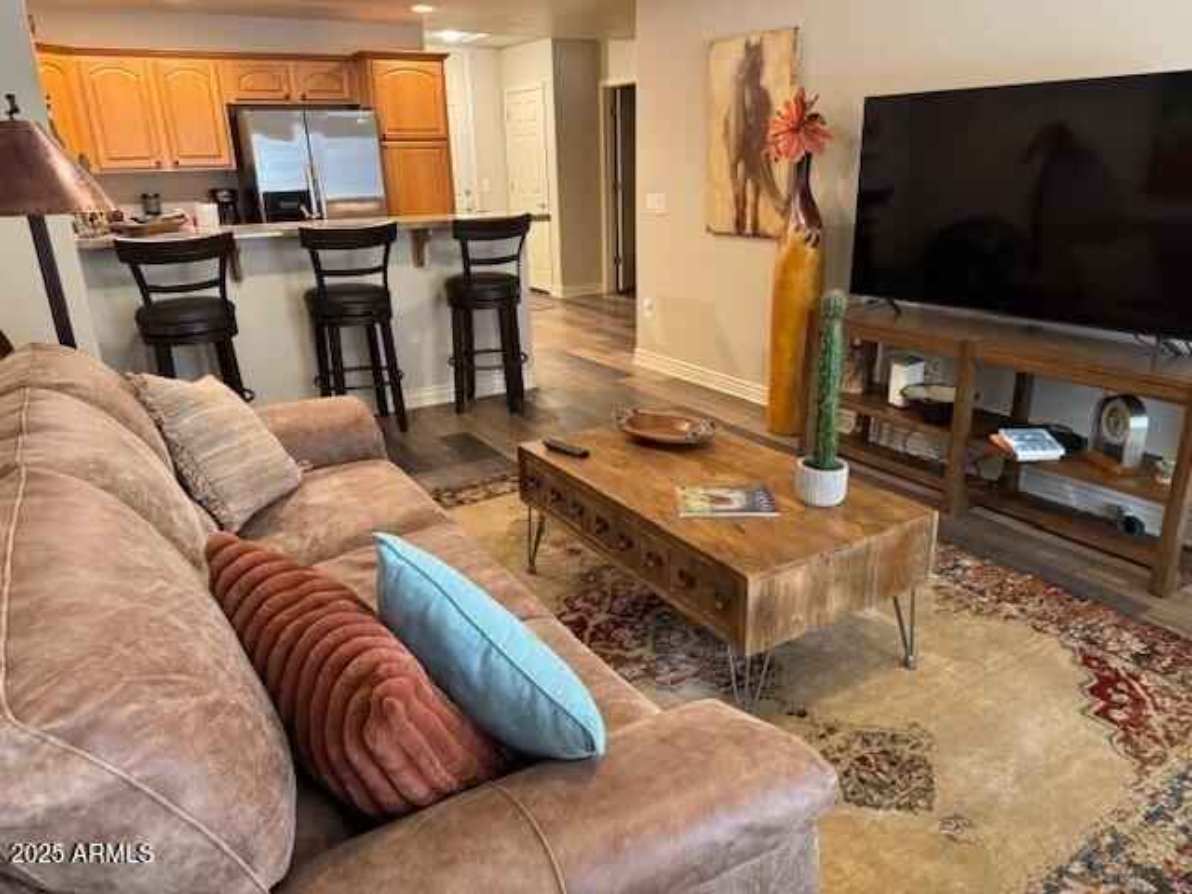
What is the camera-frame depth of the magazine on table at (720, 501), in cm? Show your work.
Edge pixels: (676, 501), (775, 501)
True span parallel to the image plane ≈ 26.3 cm
Apparent span = 775 - 676 = 99 px
Focal length ≈ 830 px
Distance = focal length × true span / apparent span = 830 × 26.3 / 99 = 220.5 cm
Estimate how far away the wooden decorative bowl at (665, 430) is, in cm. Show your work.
Edge pixels: (616, 418), (715, 431)
True span parallel to the image plane ≈ 32.5 cm
Apparent span = √((715 - 616)² + (431 - 418)²) = 100 px
Distance = focal length × true span / apparent span = 830 × 32.5 / 100 = 269.8 cm
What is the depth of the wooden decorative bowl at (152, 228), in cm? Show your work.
Edge pixels: (110, 230), (184, 224)
True span parallel to the image plane ≈ 36.1 cm
Apparent span = √((184 - 110)² + (230 - 224)²) = 74 px
Distance = focal length × true span / apparent span = 830 × 36.1 / 74 = 404.9 cm
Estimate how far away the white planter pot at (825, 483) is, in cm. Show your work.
Edge pixels: (795, 483), (848, 483)
True span parallel to the image plane ≈ 14.0 cm
Apparent span = 848 - 795 = 53 px
Distance = focal length × true span / apparent span = 830 × 14.0 / 53 = 219.2 cm
